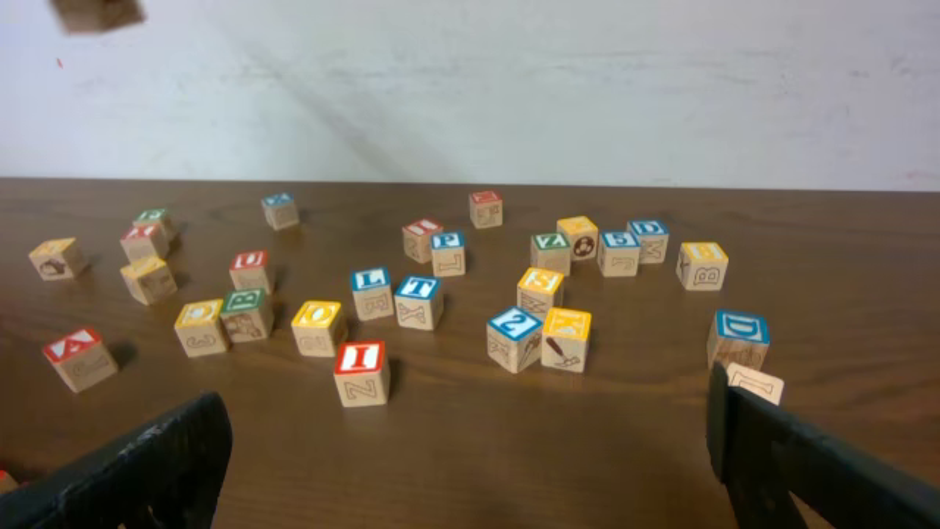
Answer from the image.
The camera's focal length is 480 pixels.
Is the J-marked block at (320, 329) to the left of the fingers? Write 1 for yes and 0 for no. 1
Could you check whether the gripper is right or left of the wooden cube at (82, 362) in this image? Right
